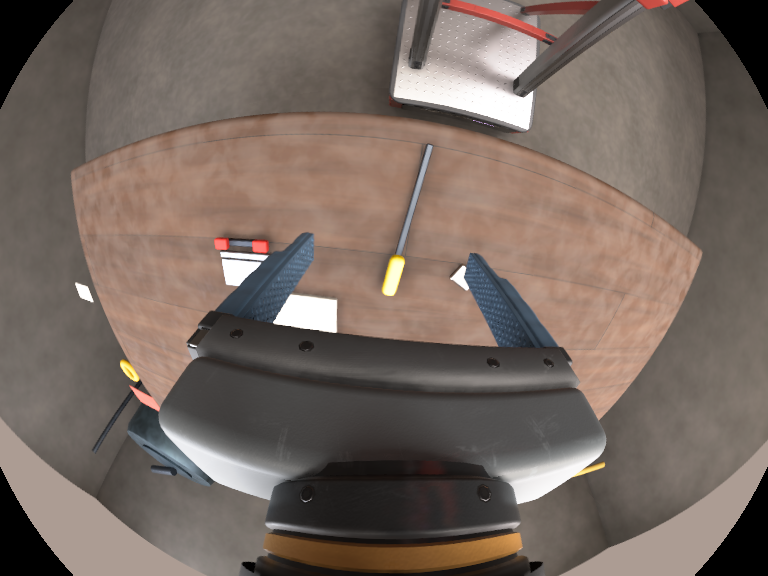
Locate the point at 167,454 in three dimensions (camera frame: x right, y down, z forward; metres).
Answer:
(-1.221, 0.939, 0.843)

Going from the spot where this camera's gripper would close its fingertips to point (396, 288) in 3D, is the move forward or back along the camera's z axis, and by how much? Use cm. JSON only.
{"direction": "forward", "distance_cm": 11.8}

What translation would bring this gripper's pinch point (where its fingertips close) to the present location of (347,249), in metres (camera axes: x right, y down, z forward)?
(-0.052, -0.022, 0.111)

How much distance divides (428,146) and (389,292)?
182 mm

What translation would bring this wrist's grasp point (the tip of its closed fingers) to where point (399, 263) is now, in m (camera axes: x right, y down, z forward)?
(0.012, -0.002, 0.096)

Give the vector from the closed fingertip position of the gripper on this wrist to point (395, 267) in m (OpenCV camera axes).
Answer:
(0.008, 0.002, 0.098)

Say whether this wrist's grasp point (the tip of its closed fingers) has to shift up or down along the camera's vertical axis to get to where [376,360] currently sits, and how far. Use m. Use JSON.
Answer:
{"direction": "down", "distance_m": 0.048}

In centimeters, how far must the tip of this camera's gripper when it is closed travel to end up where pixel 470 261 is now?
6.5

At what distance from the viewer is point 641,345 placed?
41.0 centimetres

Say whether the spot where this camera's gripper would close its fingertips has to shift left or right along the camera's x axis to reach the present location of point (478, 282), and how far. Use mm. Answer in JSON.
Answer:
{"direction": "right", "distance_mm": 63}

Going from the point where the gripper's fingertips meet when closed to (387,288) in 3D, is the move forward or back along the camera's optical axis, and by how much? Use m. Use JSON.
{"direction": "forward", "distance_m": 0.113}

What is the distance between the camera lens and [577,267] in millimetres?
318

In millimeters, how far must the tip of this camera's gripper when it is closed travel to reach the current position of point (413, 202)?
105

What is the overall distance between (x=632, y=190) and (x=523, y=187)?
1495mm

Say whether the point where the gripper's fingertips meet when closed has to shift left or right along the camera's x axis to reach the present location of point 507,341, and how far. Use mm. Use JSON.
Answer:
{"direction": "right", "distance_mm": 61}

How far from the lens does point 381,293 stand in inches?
13.70

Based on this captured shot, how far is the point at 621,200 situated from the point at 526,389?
41.4 cm

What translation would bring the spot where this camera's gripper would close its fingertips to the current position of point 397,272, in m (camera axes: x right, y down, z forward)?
(0.010, 0.008, 0.102)

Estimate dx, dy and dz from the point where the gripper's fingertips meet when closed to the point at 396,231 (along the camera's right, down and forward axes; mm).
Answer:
(9, -42, 99)

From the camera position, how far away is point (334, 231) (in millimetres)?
306
